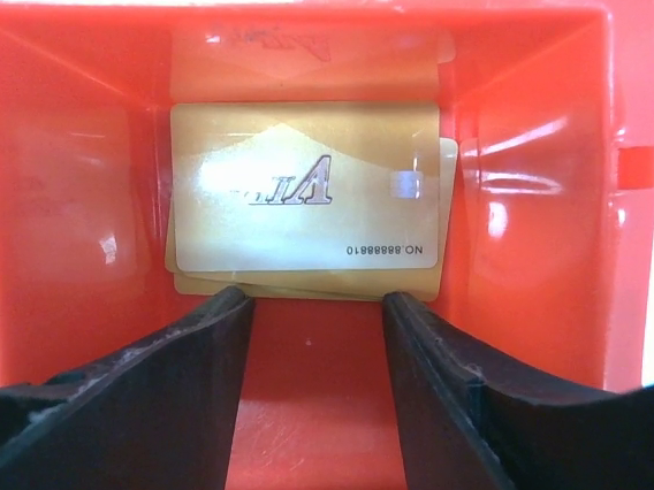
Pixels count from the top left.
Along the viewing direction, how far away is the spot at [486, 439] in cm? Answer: Approx. 7.4 cm.
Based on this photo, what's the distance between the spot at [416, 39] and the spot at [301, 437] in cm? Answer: Approx. 12.7 cm.
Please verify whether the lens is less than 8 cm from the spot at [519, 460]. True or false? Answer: True.
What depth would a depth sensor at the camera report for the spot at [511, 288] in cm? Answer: Approx. 12.6 cm.
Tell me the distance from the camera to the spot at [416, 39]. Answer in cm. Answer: Approx. 10.0 cm.
